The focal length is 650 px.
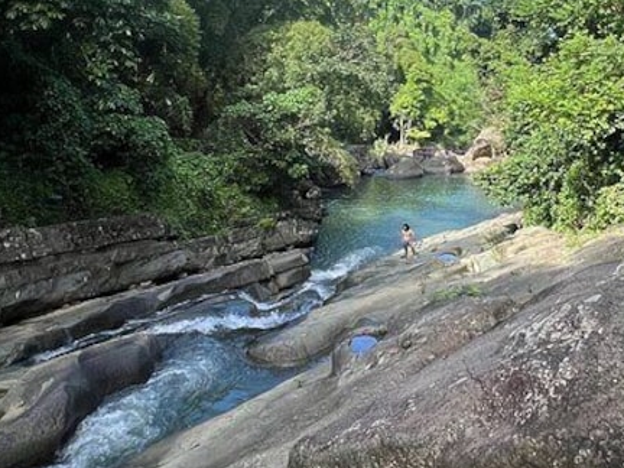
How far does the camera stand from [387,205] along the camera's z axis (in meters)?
38.7

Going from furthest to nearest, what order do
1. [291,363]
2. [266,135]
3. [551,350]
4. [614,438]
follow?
[266,135], [291,363], [551,350], [614,438]

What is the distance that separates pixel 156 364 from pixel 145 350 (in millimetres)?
484

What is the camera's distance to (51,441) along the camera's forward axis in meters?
10.3

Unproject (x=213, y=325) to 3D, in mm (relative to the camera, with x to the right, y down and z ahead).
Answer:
(-2417, 2311, 16499)

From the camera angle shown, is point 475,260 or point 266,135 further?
point 266,135

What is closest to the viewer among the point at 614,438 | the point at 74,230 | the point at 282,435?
the point at 614,438

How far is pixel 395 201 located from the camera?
40.5m

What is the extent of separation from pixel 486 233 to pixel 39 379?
1761 centimetres

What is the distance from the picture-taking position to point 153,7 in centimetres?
2851

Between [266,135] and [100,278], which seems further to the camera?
[266,135]

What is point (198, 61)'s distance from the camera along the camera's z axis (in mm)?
37037

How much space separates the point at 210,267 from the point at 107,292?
161 inches

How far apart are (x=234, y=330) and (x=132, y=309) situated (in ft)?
8.75

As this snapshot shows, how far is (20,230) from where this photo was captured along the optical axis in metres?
16.2

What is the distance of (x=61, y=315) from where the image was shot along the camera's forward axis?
16.0 metres

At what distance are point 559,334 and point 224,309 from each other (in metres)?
13.2

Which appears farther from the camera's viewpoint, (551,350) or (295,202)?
(295,202)

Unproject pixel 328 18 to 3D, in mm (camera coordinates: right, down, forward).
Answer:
(1326, -15070, 46568)

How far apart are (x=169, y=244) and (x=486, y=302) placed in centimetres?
1371

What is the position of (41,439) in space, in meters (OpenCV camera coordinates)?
(-4.04, 3.13, 10.19)

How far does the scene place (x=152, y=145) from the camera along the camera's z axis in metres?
22.9

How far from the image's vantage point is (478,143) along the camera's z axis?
60.4 metres
